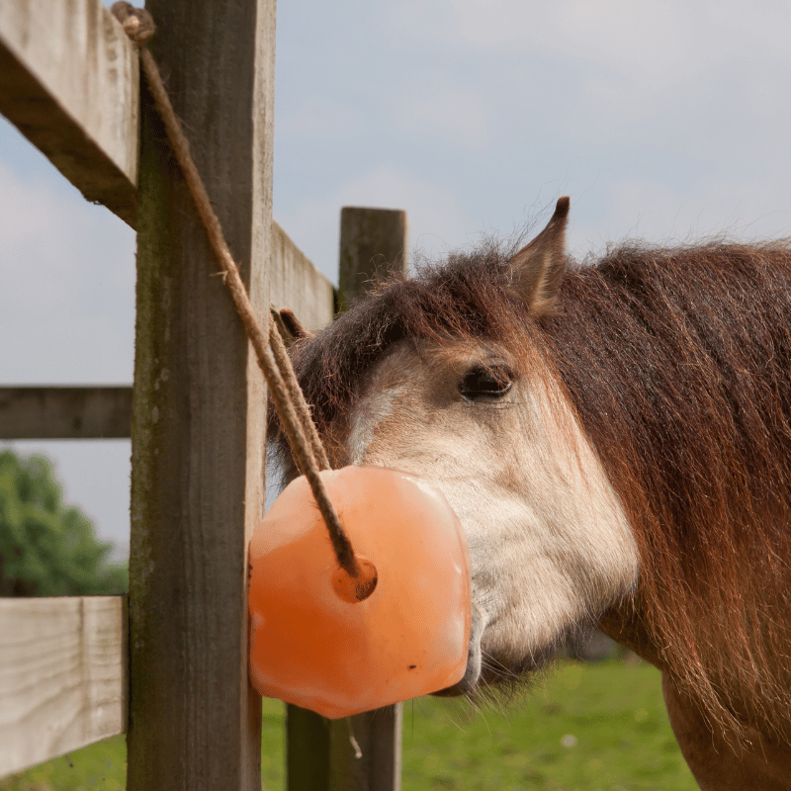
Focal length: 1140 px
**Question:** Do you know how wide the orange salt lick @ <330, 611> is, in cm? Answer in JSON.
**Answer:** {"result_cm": 18.5}

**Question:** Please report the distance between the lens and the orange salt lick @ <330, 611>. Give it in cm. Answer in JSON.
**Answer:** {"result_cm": 88.8}

